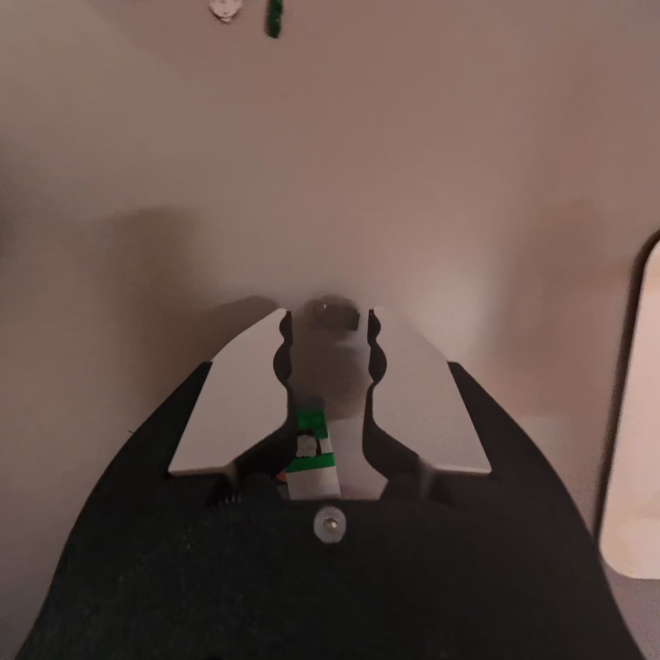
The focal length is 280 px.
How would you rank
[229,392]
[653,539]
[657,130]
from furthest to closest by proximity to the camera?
1. [653,539]
2. [657,130]
3. [229,392]

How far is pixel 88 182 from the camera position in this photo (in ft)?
0.517

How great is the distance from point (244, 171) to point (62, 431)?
204 millimetres

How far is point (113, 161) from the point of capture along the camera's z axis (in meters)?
0.155

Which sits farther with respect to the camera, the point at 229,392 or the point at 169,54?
the point at 169,54

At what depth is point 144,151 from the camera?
15.4 centimetres

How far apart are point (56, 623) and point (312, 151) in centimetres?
18.2

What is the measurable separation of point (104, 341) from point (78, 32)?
166mm

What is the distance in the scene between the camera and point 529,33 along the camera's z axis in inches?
5.51

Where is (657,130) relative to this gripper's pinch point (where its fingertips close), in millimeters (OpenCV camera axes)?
(171, -96, 0)

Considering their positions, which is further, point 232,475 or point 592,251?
point 592,251

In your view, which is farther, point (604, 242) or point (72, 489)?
point (72, 489)

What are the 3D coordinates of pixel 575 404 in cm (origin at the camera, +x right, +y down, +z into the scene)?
(15.0, 4.5, 16.9)

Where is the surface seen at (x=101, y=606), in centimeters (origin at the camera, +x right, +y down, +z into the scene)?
(-3.3, 4.0, 4.1)

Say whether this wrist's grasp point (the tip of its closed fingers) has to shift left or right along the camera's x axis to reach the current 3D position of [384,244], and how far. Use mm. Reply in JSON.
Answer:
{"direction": "right", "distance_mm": 31}

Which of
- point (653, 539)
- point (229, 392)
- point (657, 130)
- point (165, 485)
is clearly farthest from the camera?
point (653, 539)

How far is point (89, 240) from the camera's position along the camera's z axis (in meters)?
0.162

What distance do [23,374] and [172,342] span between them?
101mm

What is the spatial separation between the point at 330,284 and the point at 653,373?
0.194m

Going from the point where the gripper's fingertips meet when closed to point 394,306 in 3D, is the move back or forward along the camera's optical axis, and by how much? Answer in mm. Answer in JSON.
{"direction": "forward", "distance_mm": 19}

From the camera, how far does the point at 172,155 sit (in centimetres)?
15.4

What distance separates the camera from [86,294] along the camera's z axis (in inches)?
6.60

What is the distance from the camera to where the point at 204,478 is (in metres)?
0.061

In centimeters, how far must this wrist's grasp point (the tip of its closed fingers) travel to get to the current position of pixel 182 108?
13.8

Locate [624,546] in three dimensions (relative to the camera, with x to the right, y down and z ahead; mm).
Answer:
(189, 139, 178)

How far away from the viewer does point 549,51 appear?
14.1 centimetres

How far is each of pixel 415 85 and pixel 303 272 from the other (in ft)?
0.372
